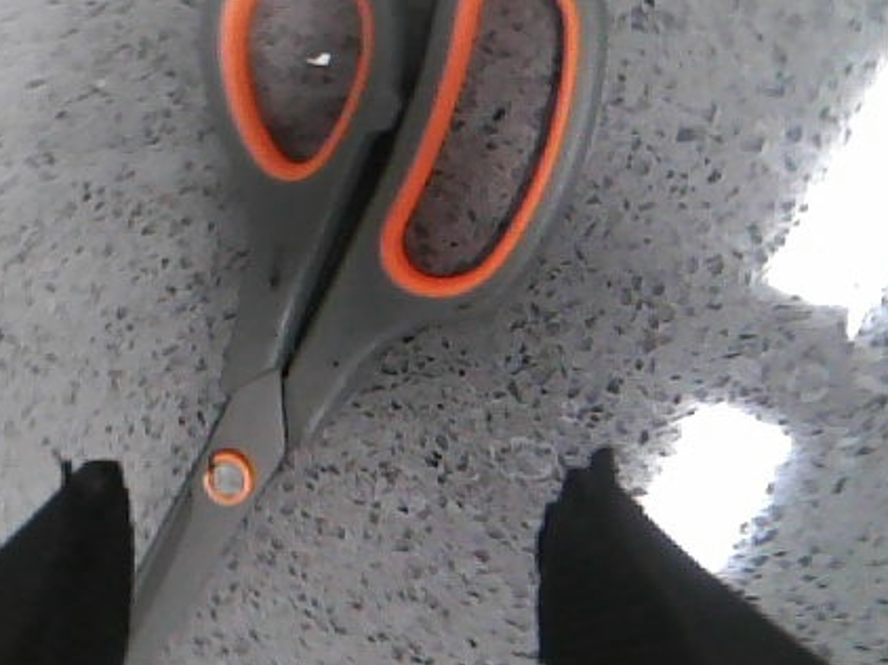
Query: How far should I advance the hand so its fingertips are level with the scissors (meters)? Round it.
Result: 0.09 m.
